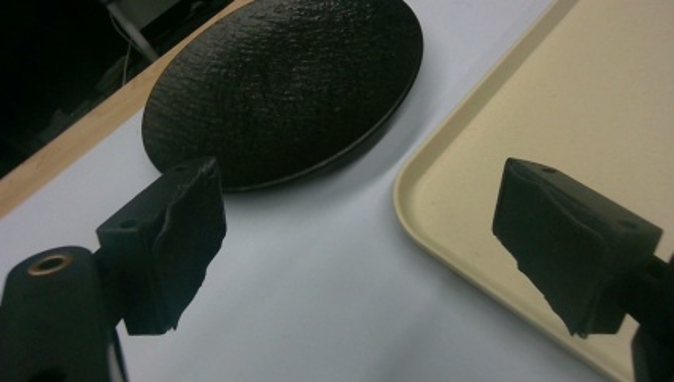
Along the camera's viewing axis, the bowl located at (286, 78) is 255 millimetres out.
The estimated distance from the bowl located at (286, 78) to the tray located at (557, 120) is 177 millimetres.
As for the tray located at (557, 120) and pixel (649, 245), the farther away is the tray located at (557, 120).
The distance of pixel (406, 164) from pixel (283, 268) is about 84 millimetres.
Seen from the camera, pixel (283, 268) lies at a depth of 181 millimetres.
